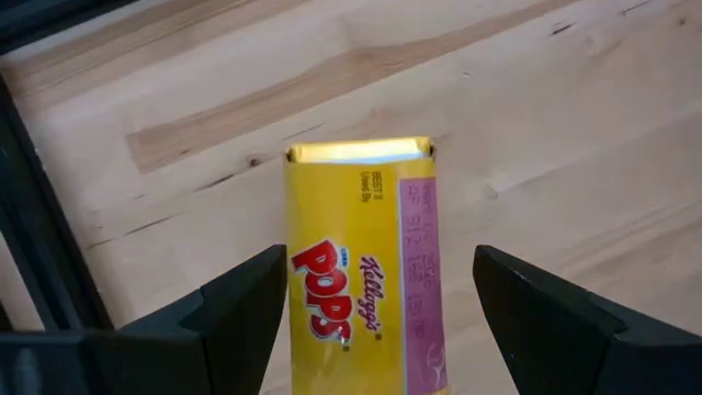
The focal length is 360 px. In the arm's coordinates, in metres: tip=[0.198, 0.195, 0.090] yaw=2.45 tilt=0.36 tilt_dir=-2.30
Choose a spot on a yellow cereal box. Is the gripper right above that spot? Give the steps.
Yellow cereal box: at (366, 327)
Where the gripper would land: (386, 262)
Error right in the image ≈ -0.007 m
Error up in the image ≈ -0.011 m
Image right, in the arm's axes = (cos(yaw), sin(yaw)) = (cos(2.45), sin(2.45)) = (-0.770, 0.638)
Image up, in the arm's axes = (-sin(yaw), cos(yaw)) = (-0.638, -0.770)
Move = error right × image right + error up × image up = -0.007 × (-0.770, 0.638) + (-0.011) × (-0.638, -0.770) = (0.012, 0.004) m
New position = tip + move = (0.198, 0.195) + (0.012, 0.004) = (0.210, 0.199) m
Length of the move = √(0.012² + 0.004²) = 0.013 m
Lined up (within 0.02 m)? 0.013 < 0.02, so yes
